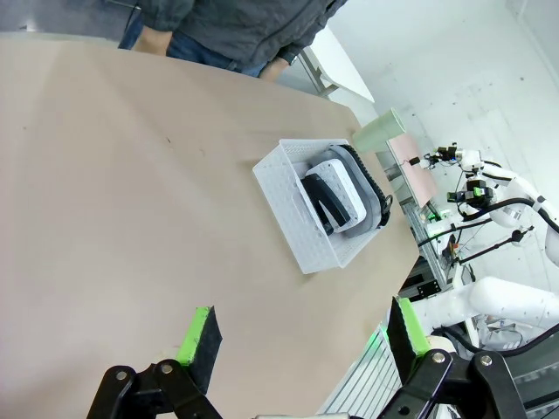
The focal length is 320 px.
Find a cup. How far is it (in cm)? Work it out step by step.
Position in the image: (376, 133)
Edges: (369, 122), (384, 143)
Size in pixels = sqrt((384 - 369)^2 + (143 - 122)^2) = 26 px
Real size: about 7.9 cm
Distance from the camera = focal length * real size / size in pixels = 320 * 7.9 / 26 = 97.2 cm
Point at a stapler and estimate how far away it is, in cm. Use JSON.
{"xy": [323, 198], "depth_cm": 58.8}
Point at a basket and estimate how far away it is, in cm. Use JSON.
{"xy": [293, 218], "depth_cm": 48.5}
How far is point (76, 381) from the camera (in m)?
0.20
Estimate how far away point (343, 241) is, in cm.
63.8
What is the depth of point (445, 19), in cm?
211.9
